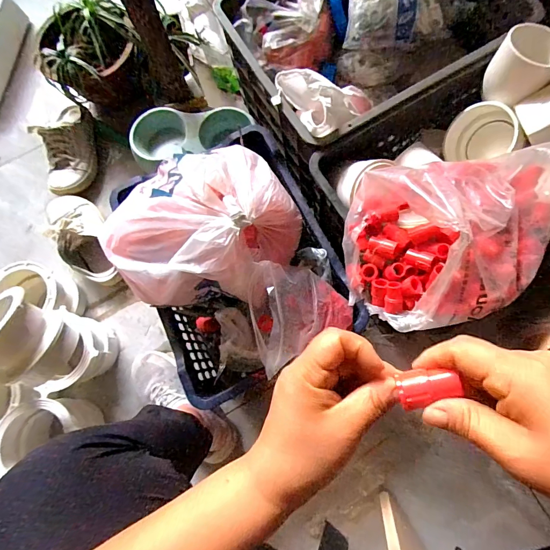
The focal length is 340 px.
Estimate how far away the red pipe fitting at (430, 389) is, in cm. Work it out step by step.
Edges: (396, 396), (461, 380)
Real size ≈ 4.3 cm
Apparent size = √((461 − 396)² + (396 − 380)²) = 67 px
Distance from the camera = focal length × real size / apparent size = 340 × 4.3 / 67 = 21.8 cm
